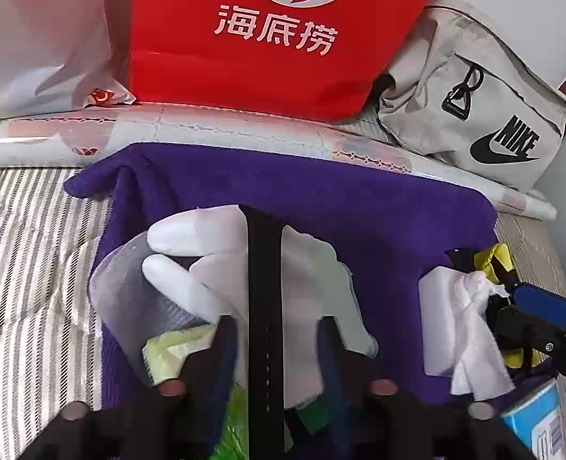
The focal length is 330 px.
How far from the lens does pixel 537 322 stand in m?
0.169

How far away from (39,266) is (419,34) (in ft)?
1.260

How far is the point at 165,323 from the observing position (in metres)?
0.146

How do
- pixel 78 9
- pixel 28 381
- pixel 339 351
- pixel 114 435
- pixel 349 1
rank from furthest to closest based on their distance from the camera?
1. pixel 349 1
2. pixel 78 9
3. pixel 28 381
4. pixel 339 351
5. pixel 114 435

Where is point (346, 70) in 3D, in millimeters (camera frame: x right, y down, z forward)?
(56, -142, 264)

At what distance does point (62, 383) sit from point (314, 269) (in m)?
0.155

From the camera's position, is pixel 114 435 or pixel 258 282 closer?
pixel 114 435

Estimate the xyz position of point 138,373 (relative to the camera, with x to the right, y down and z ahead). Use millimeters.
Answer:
(-66, 65, 129)

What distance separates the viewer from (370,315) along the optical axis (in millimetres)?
219

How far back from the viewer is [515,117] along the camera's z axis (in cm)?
29.6

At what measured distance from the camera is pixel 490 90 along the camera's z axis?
0.915ft

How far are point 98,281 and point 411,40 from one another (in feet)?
1.136

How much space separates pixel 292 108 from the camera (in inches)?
11.48

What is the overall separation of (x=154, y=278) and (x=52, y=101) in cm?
16.0

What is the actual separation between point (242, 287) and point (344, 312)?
0.066 meters

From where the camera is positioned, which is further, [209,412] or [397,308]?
[397,308]

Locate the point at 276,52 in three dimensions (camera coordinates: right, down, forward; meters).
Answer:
(-0.004, -0.144, 0.239)

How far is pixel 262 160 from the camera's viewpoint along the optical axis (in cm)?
21.9

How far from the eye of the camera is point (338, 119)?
1.054 ft

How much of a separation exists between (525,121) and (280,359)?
0.389 m

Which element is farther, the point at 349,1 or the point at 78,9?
the point at 349,1

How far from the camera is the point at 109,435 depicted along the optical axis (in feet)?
0.200

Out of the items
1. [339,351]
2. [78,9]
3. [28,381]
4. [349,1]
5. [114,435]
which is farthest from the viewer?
[349,1]
